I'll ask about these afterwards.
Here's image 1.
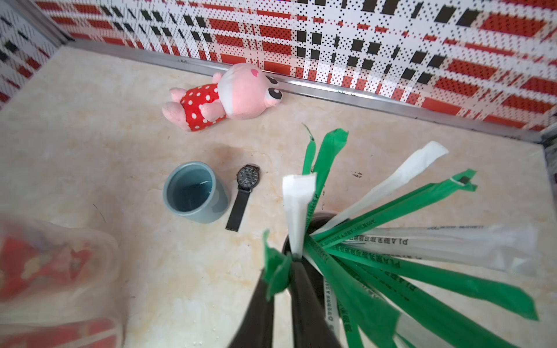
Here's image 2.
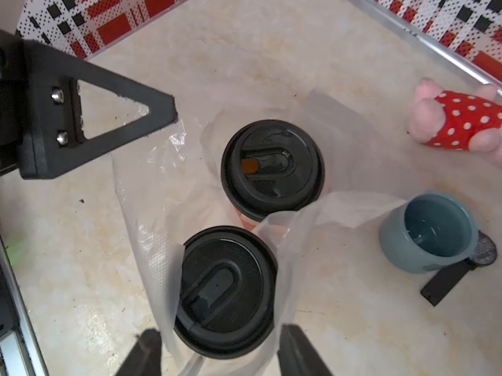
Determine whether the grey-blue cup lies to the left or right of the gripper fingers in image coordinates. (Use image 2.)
Right.
